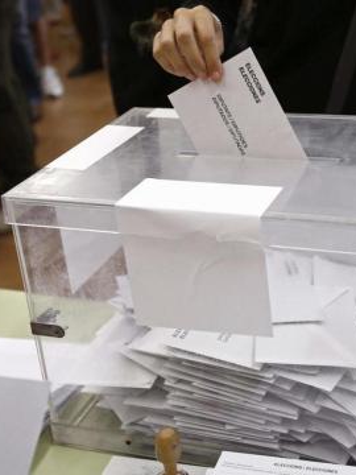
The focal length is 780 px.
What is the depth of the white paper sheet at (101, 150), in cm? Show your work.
Edge pixels: (47, 166), (143, 127)
Real size: about 11.4 cm
Size in the image = sqrt((143 - 47)^2 + (166 - 127)^2) = 104 px
Depth = focal length * real size / size in the image = 780 * 11.4 / 104 = 85.5 cm
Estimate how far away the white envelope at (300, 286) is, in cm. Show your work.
Edge pixels: (268, 289), (345, 289)
Real size: about 8.0 cm
Size in the image = 345 - 268 = 77 px
Depth = focal length * real size / size in the image = 780 * 8.0 / 77 = 81.0 cm
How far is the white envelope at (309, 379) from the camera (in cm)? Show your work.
Edge pixels: (273, 372), (340, 380)
Real size: about 6.4 cm
Size in the image = sqrt((340 - 273)^2 + (380 - 372)^2) = 67 px
Depth = focal length * real size / size in the image = 780 * 6.4 / 67 = 74.5 cm
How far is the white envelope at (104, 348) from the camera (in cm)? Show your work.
Edge pixels: (48, 375), (155, 375)
Real size: about 11.7 cm
Size in the image = 155 - 48 = 107 px
Depth = focal length * real size / size in the image = 780 * 11.7 / 107 = 85.3 cm
